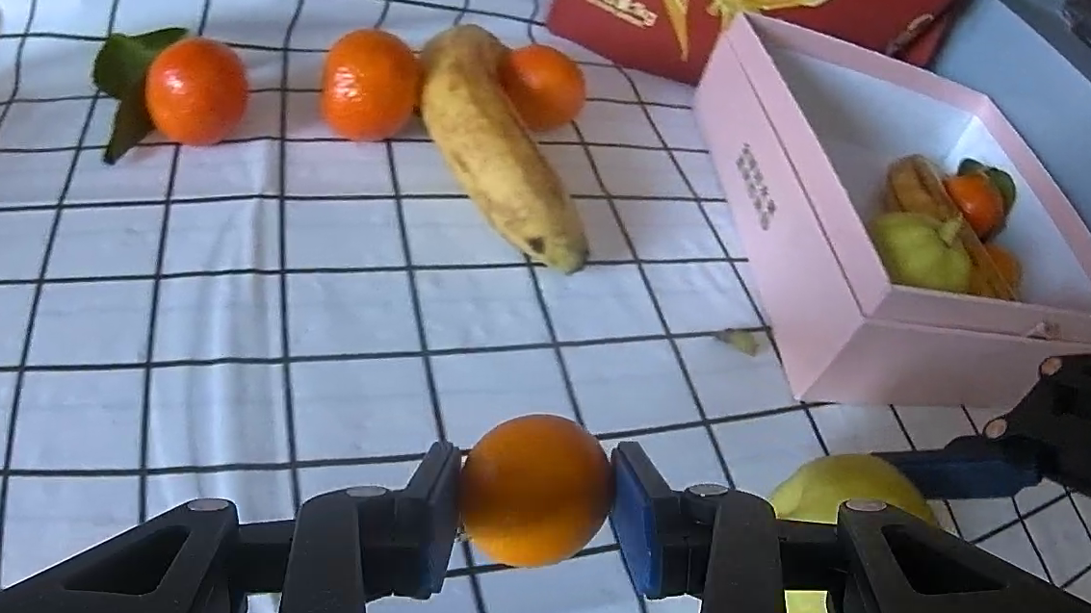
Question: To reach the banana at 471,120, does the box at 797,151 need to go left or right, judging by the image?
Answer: left

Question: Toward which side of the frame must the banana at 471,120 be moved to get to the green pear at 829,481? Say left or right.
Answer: right

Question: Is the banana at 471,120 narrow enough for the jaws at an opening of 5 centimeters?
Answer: Yes.

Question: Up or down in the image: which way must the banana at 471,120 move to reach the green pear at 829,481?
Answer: down

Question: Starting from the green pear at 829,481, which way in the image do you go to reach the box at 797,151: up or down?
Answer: up

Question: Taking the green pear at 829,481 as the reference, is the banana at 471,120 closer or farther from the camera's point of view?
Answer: farther

